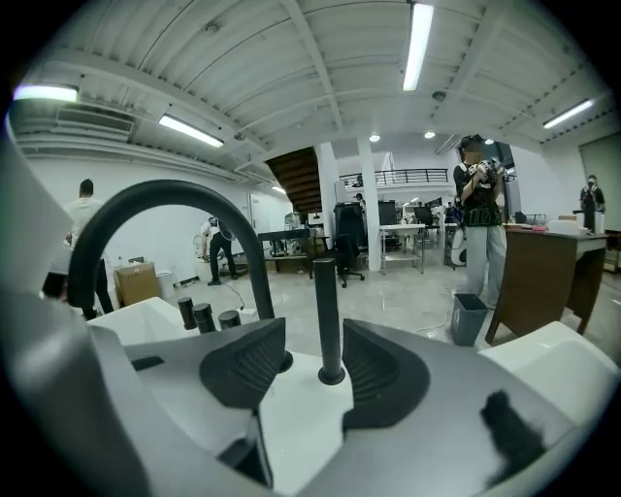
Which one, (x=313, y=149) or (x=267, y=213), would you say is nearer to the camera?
(x=313, y=149)

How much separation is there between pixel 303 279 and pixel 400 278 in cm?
161.4

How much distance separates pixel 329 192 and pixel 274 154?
1.591 meters

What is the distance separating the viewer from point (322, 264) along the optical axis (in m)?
0.177

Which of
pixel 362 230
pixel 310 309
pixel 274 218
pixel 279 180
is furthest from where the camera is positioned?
pixel 274 218

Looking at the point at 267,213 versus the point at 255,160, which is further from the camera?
the point at 267,213

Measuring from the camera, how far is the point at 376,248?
2.535 m

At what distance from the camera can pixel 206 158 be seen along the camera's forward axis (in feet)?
9.317

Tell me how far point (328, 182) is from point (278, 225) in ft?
10.086

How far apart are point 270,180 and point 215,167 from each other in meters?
1.957

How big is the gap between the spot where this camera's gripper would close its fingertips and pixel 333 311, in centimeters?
8.6

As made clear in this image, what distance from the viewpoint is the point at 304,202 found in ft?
15.356

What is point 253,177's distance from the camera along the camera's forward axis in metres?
4.055

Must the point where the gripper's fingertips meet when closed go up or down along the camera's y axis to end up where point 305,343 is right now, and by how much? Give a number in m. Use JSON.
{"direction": "down", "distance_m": 0.680}

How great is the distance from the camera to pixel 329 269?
177 millimetres

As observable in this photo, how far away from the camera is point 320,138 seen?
255.2 cm

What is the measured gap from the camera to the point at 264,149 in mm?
2807

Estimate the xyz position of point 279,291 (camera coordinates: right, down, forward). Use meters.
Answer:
(-0.504, 0.640, 2.093)

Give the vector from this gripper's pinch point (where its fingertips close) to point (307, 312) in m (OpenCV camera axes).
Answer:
(-0.065, 0.616, 1.362)

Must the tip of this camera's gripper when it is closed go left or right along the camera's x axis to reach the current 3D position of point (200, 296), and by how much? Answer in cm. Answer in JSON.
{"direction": "left", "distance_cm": 184.5}

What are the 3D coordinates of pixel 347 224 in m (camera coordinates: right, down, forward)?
(0.564, -0.397, 2.389)

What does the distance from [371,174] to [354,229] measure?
43.65 inches

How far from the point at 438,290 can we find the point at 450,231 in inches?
57.49

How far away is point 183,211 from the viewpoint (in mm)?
2662

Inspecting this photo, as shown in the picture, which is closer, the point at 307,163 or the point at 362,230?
the point at 362,230

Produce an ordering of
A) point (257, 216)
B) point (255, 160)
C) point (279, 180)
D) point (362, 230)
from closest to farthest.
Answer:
point (362, 230)
point (255, 160)
point (279, 180)
point (257, 216)

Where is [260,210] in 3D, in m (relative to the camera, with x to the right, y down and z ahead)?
(-1.921, -1.380, 5.007)
